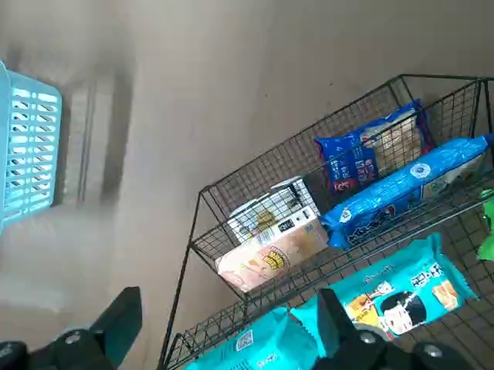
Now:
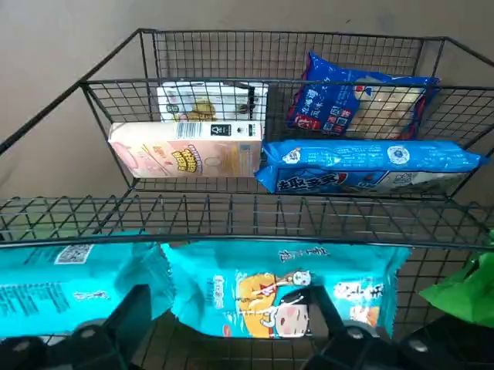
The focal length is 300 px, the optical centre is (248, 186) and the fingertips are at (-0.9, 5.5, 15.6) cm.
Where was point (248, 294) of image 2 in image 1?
[356, 313]
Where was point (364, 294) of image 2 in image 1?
[430, 276]
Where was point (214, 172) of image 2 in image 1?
[298, 257]
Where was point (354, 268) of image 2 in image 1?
[411, 263]
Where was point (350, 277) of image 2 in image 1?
[414, 270]
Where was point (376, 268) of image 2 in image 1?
[423, 255]
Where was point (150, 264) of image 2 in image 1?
[291, 328]
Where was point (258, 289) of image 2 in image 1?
[361, 306]
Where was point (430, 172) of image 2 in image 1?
[454, 168]
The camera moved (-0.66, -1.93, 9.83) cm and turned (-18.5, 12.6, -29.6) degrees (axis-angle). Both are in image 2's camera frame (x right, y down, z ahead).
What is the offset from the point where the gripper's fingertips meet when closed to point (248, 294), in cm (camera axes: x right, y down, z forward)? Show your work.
In image 1: (356, 313)
Lens distortion: small
With the camera's turn undone = (356, 313) rotated by (18.5, -12.6, 29.6) degrees = (238, 226)
Disparity in y = 226 − 294 = -68 px
Pixels from centre = 226 − 186 = 40 px
Depth = (focal length × move down − pixels from centre × move ahead) / disparity = (300 × (-1.93) − 40 × 9.83) / (-68) = (-579 − 393.2) / (-68) = -972.2 / (-68) = 14.3 cm
Right of the camera = (x − centre x) × depth / focal length = (248 − 248) × 14.3 / 300 = 0.0 cm
Down from the camera = (y − centre y) × depth / focal length = (294 − 186) × 14.3 / 300 = 5.1 cm
Offset = (right, down, depth) − fingertips = (0.0, 5.1, 14.3) − (-0.9, 5.5, 15.6) = (0.9, -0.4, -1.3) cm
Between the fingers? yes
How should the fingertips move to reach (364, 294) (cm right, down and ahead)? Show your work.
In image 1: (430, 276)
Lens distortion: small
With the camera's turn undone = (430, 276) rotated by (18.5, -12.6, 29.6) degrees = (308, 227)
Disparity in y = 227 − 294 = -67 px
Pixels from centre = 227 − 186 = 41 px
Depth = (focal length × move down − pixels from centre × move ahead) / disparity = (300 × (-1.93) − 41 × 9.83) / (-67) = (-579 − 403.03) / (-67) = -982.03 / (-67) = 14.7 cm
Right of the camera ≈ 5.8 cm
Down from the camera ≈ 5.4 cm
Offset = (right, down, depth) − fingertips = (5.8, 5.4, 14.7) − (-0.9, 5.5, 15.6) = (6.7, -0.1, -0.9) cm
Between the fingers? no
